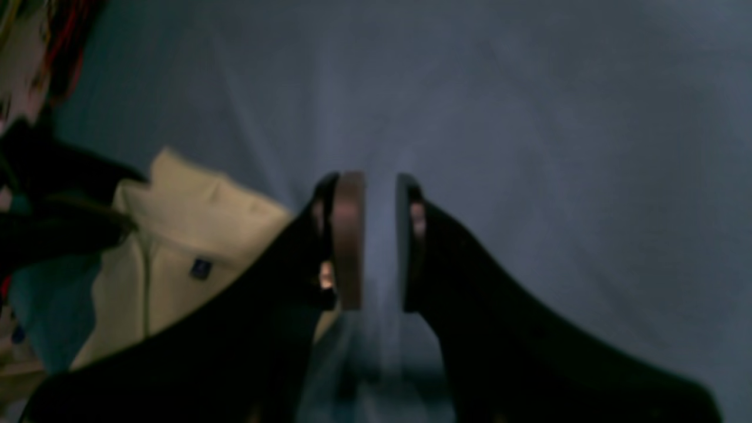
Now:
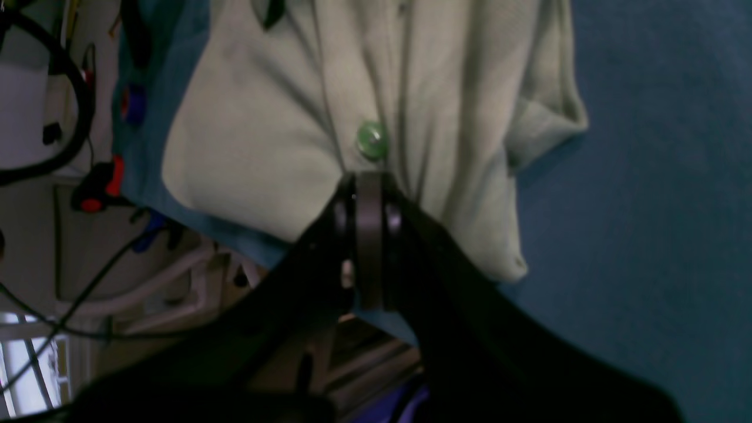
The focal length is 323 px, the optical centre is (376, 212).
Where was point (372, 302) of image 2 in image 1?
moved
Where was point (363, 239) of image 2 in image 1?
moved
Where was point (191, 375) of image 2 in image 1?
on the gripper
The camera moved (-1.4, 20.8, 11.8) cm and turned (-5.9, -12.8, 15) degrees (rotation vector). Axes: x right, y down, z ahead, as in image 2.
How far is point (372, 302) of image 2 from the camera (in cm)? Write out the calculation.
Same point in image 1: it moved, so can't triangulate
Estimated depth: about 9.3 cm
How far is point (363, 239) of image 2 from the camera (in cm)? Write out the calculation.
Same point in image 1: it moved, so can't triangulate
Estimated depth: about 8.9 cm
